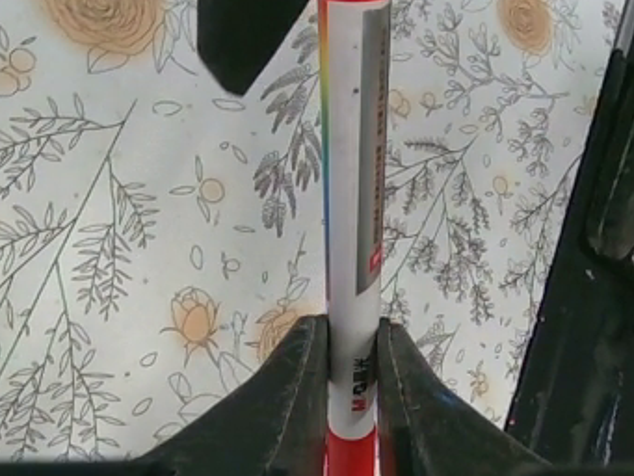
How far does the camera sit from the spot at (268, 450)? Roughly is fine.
The depth is 3 in.
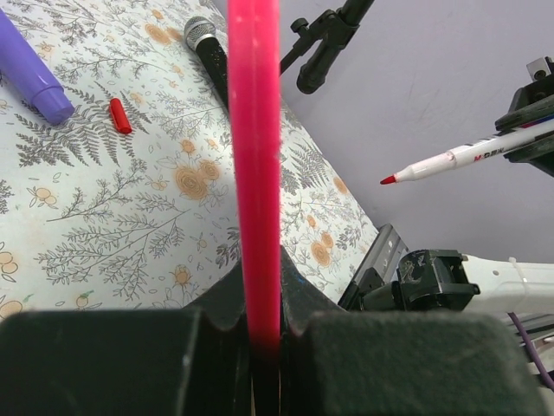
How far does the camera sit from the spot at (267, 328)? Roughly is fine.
The depth is 3 in.
